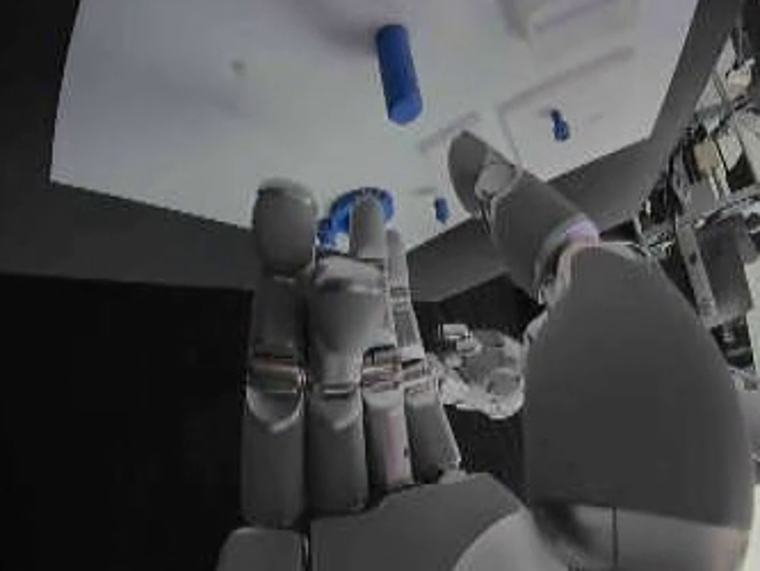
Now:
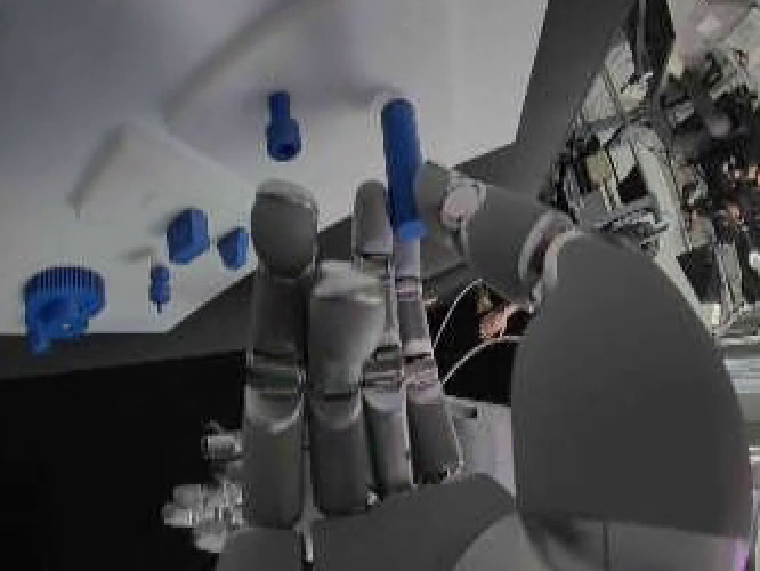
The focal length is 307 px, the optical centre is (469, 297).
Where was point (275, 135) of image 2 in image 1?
[557, 128]
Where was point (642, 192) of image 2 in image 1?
[749, 181]
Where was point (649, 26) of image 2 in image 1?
[748, 20]
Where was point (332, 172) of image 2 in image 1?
[550, 151]
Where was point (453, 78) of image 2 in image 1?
[624, 103]
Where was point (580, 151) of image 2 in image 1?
[689, 140]
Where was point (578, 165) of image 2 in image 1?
[687, 154]
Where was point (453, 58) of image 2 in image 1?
[627, 93]
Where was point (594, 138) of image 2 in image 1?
[701, 126]
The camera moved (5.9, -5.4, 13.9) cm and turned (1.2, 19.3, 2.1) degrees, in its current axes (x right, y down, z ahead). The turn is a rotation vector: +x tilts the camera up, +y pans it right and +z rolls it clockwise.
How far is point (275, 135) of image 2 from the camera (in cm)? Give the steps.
Same point in image 1: (557, 128)
Lens distortion: too large to triangulate
Depth by eye: about 9.4 cm
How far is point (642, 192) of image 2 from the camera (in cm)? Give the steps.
Same point in image 1: (749, 181)
Lens distortion: too large to triangulate
Depth by eye: about 129.8 cm
